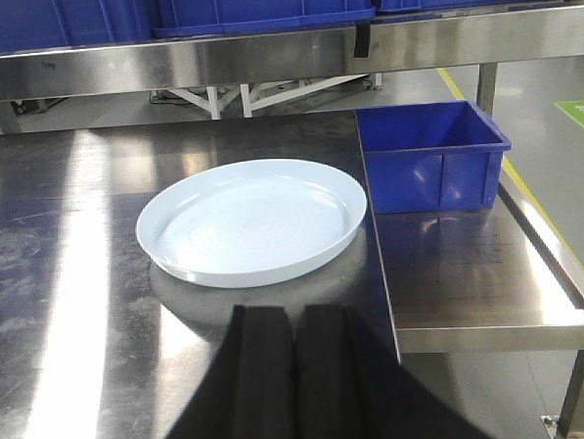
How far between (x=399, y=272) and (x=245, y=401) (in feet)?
3.086

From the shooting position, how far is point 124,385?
26.5cm

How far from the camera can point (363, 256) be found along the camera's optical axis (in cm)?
34.8

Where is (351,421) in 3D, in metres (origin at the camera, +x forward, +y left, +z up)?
(0.080, -0.010, -0.033)

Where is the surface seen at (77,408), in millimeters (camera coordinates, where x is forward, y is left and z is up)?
(255, 111, -98)

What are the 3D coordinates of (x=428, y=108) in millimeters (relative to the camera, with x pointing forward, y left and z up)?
(1341, -379, 308)

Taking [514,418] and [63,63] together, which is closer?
[63,63]

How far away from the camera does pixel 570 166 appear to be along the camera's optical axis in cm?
197.4

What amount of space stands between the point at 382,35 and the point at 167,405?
479 mm

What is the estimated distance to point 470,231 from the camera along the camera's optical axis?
42.63 inches

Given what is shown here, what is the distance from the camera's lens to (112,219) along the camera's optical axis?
0.435 meters

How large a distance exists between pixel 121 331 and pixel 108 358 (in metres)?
0.022

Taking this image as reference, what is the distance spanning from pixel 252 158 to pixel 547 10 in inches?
14.51

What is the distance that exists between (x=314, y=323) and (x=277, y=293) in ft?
0.714

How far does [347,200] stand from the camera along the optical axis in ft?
1.318

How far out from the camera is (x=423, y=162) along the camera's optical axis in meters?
1.114

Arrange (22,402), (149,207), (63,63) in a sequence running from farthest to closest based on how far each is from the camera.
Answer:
(63,63)
(149,207)
(22,402)

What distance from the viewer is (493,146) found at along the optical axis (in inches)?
42.14

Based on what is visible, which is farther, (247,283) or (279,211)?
(279,211)

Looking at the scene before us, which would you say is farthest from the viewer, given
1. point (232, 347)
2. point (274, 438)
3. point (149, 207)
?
point (149, 207)

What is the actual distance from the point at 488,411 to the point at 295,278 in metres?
0.957

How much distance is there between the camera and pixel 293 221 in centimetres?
39.6

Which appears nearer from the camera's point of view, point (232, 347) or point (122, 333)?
point (232, 347)
